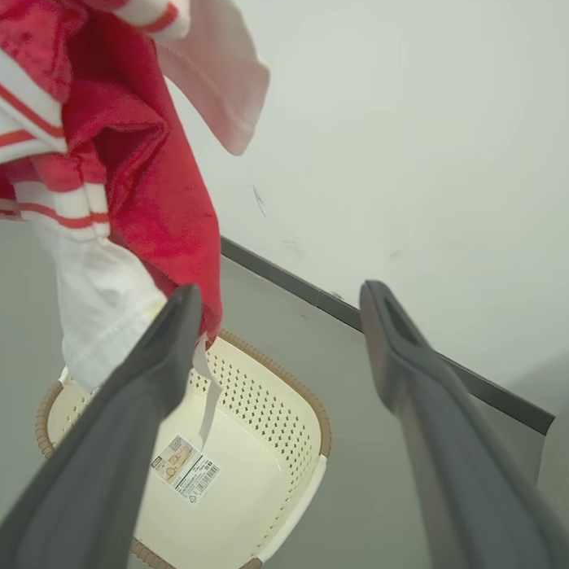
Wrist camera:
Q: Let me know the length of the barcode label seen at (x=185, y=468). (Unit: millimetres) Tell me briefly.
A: I'd guess 79 millimetres.
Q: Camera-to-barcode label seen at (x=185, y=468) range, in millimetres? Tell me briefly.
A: Maybe 531 millimetres.
